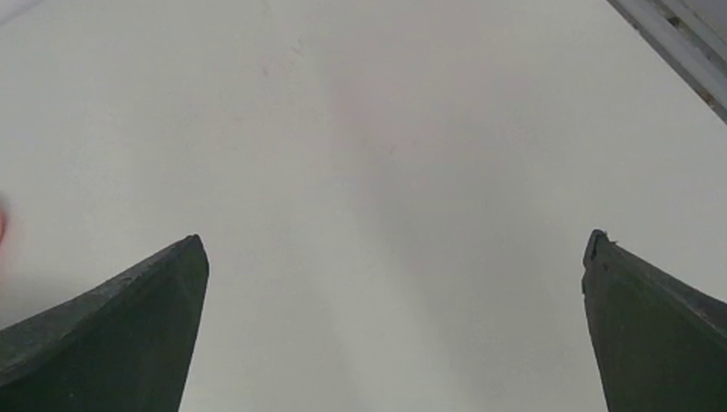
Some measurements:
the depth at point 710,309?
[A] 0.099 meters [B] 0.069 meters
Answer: A
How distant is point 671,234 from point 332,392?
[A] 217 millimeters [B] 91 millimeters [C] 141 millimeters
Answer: A
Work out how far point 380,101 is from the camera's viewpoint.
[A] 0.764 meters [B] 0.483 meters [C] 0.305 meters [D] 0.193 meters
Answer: B
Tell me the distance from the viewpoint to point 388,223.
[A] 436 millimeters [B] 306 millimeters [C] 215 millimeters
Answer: A
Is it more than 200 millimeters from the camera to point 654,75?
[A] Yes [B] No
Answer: A
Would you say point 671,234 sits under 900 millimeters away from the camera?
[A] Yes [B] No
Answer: A
